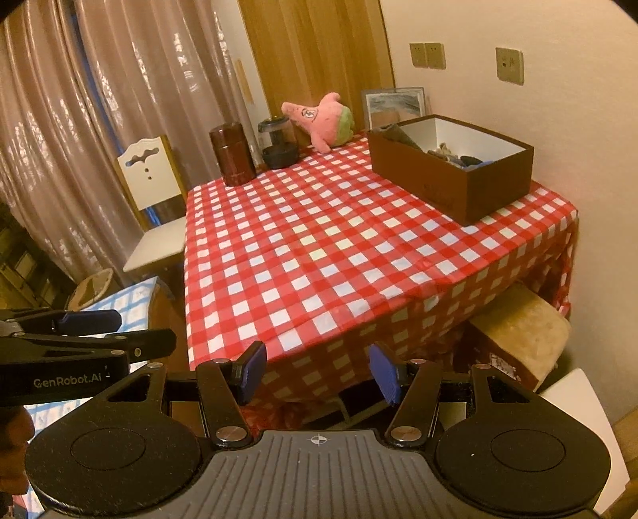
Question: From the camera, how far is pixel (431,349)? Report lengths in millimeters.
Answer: 641 mm.

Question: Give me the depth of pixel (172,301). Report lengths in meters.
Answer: 1.283 m.

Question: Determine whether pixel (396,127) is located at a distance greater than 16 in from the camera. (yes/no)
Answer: Yes.

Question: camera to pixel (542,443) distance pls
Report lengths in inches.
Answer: 1.7 in.

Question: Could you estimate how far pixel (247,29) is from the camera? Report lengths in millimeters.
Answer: 691 mm.

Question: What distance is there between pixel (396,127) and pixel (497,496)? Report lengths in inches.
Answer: 25.6 in.

